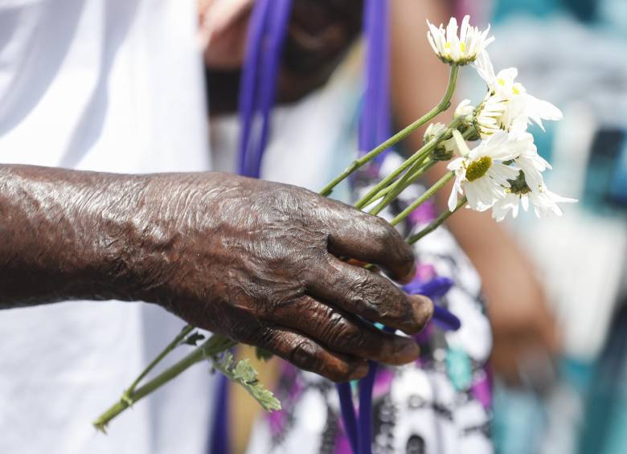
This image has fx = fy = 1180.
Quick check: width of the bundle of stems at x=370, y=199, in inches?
2.3
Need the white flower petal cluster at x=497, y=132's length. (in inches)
4.4
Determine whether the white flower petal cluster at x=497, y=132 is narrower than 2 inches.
Nope
